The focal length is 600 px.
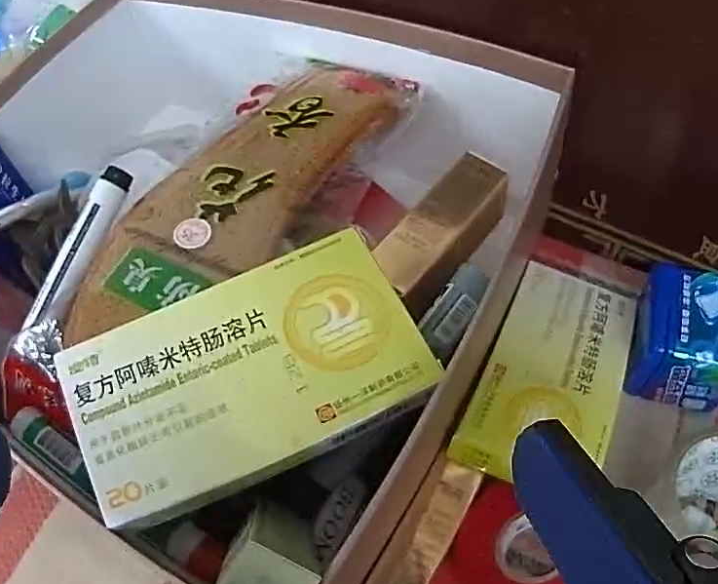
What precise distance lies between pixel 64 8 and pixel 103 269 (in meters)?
0.288

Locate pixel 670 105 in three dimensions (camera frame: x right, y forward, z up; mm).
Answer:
(151, 248, 83)

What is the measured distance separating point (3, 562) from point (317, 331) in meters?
0.235

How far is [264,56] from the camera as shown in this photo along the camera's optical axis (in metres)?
0.350

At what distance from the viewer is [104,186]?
10.20 inches

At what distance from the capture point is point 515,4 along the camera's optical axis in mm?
252

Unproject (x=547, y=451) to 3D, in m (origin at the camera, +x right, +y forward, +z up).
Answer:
(0.034, 0.100, -0.028)

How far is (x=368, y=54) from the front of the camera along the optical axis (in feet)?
1.021

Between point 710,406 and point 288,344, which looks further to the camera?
point 710,406

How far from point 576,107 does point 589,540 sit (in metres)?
0.247

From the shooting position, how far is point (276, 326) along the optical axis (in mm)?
204

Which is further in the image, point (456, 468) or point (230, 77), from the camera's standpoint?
point (230, 77)

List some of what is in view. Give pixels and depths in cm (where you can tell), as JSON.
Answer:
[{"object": "blue packet", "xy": [691, 338], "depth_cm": 25.4}, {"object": "brown cardboard box", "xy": [393, 519]}, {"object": "yellow medicine box", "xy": [248, 373], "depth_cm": 19.5}]

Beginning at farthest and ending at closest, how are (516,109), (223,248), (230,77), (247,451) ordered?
(230,77) → (516,109) → (223,248) → (247,451)

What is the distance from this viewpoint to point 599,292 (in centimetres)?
30.6

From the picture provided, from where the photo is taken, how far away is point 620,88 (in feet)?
0.844

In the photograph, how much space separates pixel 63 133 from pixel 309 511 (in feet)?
0.994

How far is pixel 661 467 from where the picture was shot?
10.95 inches
